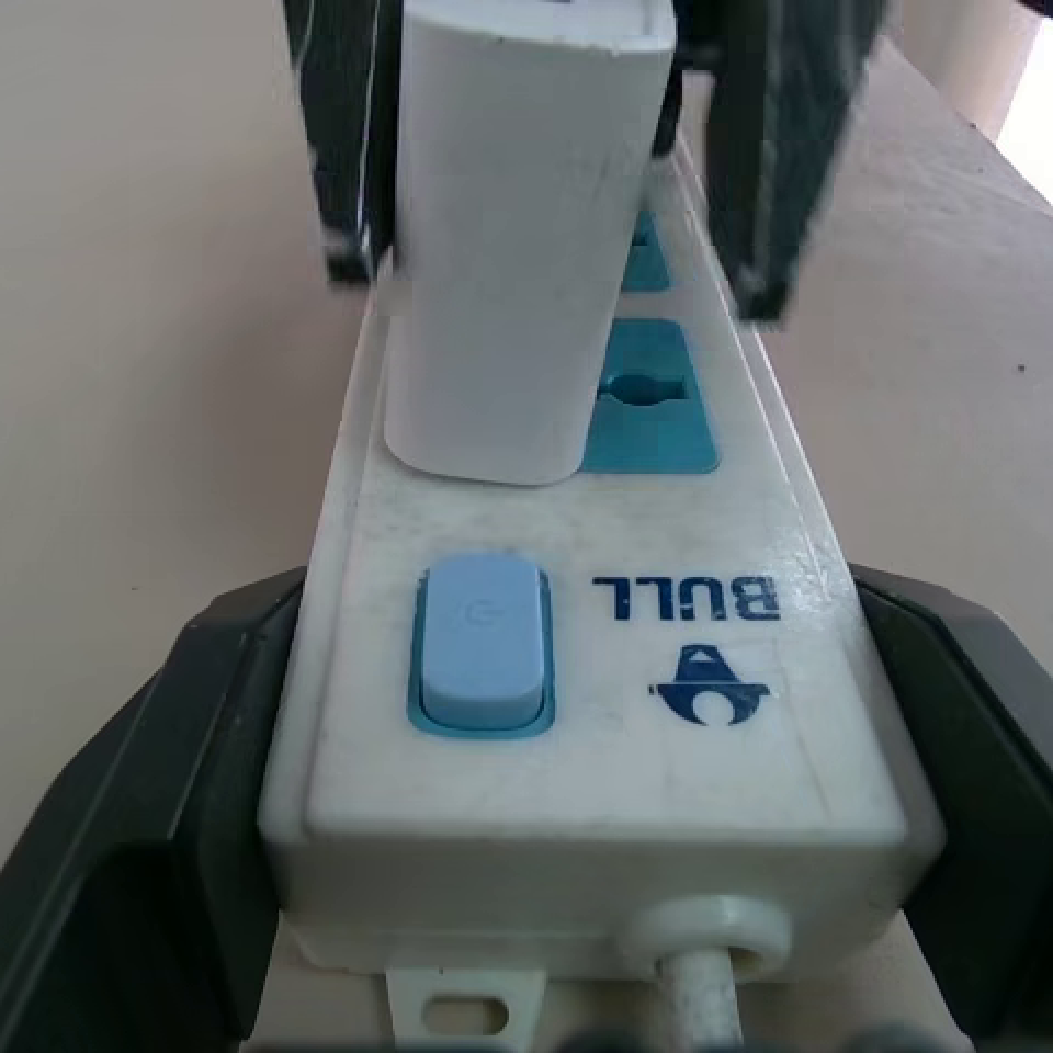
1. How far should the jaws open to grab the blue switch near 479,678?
Roughly 1.2 centimetres
